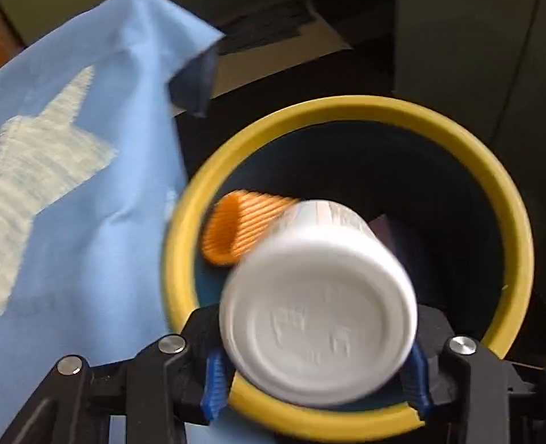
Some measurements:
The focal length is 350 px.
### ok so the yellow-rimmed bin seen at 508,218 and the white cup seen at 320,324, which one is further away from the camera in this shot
the yellow-rimmed bin

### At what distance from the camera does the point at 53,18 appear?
113.9 centimetres

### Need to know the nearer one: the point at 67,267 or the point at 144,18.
the point at 67,267

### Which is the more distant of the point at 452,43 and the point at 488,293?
the point at 452,43

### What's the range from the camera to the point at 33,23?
111.2 centimetres

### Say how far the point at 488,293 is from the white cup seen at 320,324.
17.2 centimetres

